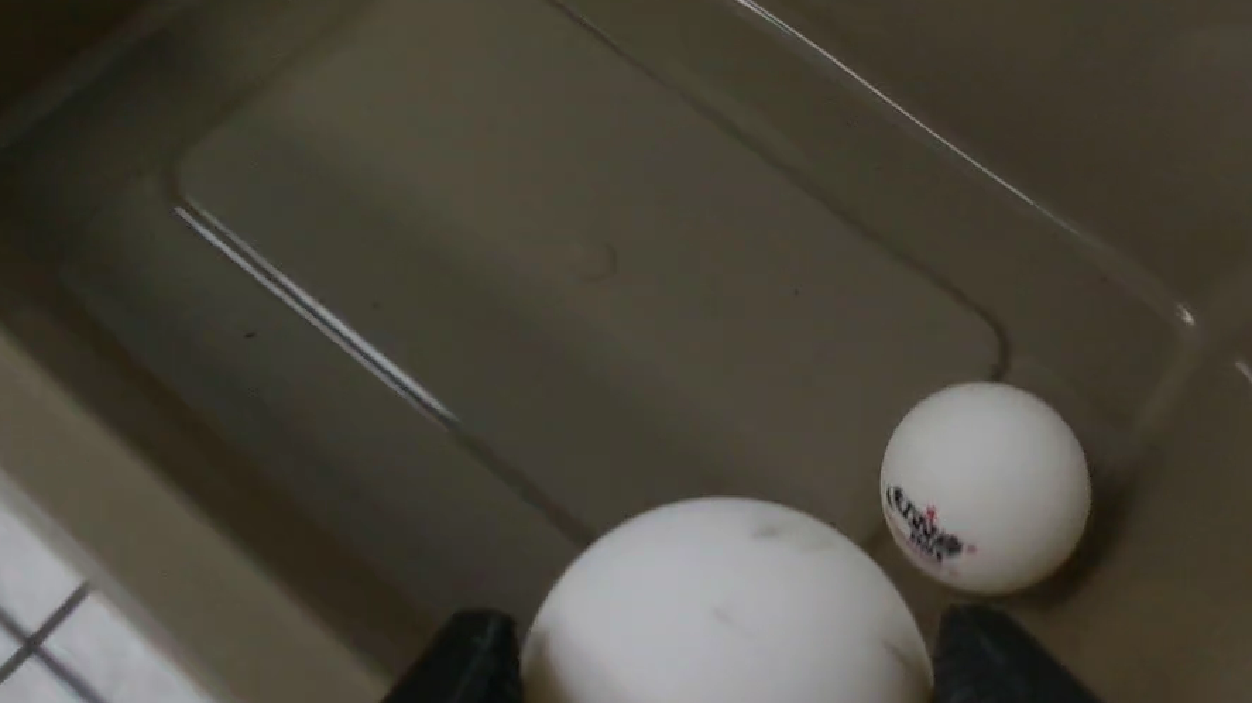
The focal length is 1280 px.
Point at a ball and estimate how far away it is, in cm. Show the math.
Position in the image: (727, 665)
Endpoints: (524, 679), (930, 679)
Size in the image = 930 - 524 = 406 px
Actual size ≈ 3.6 cm
Depth = focal length * actual size / size in the image = 1280 * 3.6 / 406 = 11.3 cm
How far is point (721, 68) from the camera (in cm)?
31.6
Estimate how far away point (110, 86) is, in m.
0.29
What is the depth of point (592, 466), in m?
0.27
